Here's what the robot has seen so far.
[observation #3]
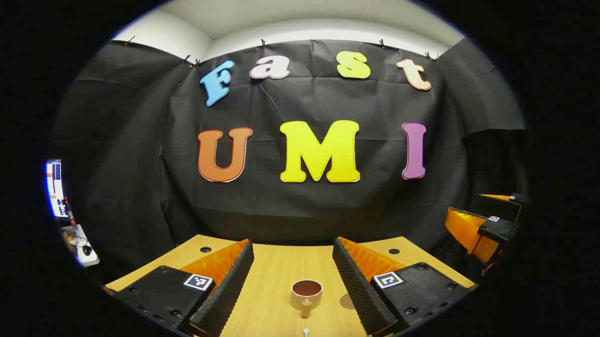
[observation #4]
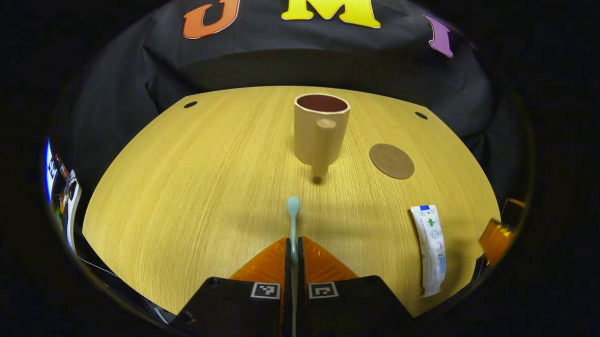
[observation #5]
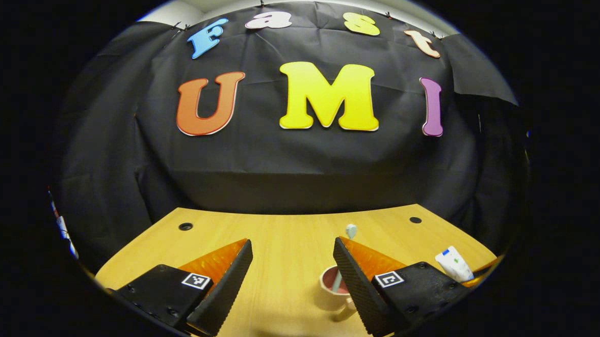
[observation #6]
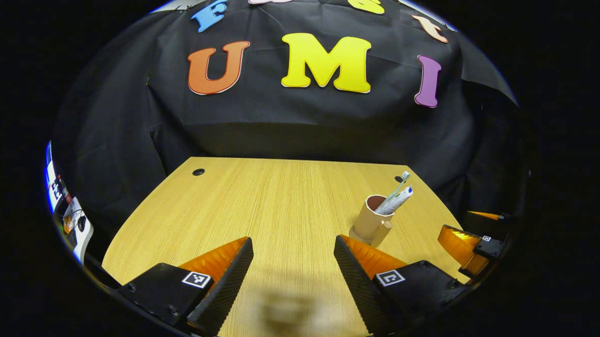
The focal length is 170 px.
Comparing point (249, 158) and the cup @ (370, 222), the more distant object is point (249, 158).
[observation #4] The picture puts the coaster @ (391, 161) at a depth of 25.6 cm.
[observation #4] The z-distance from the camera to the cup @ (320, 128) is 15.4 cm.
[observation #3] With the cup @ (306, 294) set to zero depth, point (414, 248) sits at 22.9 cm.
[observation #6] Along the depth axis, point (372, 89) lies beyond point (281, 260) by 23.6 cm.
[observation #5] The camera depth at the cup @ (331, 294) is 15.1 cm.
